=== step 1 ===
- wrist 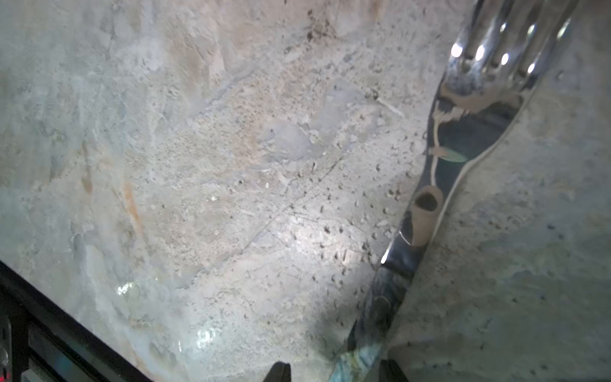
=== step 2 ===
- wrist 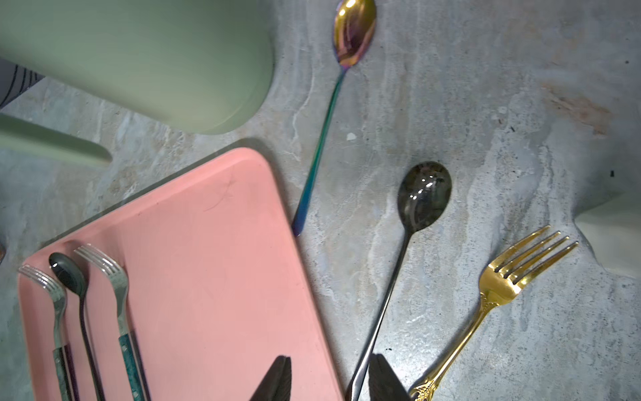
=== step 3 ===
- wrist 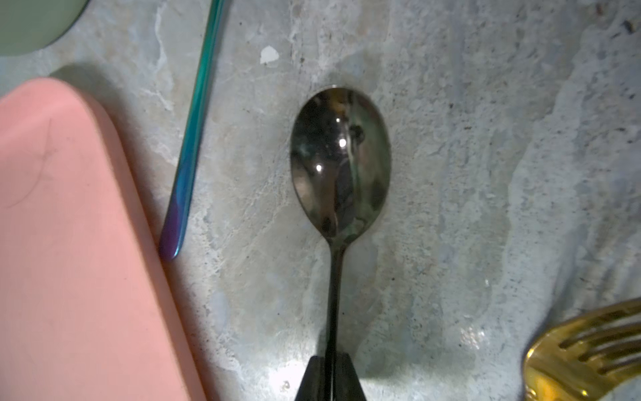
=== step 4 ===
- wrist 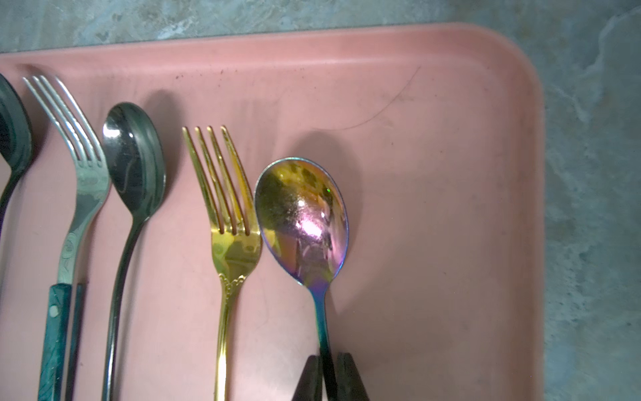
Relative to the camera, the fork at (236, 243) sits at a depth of one hundred four millimetres.
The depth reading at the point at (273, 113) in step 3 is eighty-six millimetres.
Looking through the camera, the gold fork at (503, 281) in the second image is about one hundred seventy-six millimetres away.
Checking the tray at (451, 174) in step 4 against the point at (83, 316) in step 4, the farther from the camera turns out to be the point at (83, 316) in step 4.
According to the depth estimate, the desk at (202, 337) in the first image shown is one hundred fifty-seven millimetres from the camera.
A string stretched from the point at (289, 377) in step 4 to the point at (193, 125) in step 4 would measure one hundred twenty millimetres.
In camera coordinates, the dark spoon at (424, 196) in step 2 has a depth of one hundred eighty-one millimetres.
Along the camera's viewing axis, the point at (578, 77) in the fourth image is eighty millimetres out.
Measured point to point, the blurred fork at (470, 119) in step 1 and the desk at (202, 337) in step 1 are one hundred sixty-eight millimetres apart.
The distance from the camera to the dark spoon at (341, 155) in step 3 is seventy-seven millimetres.
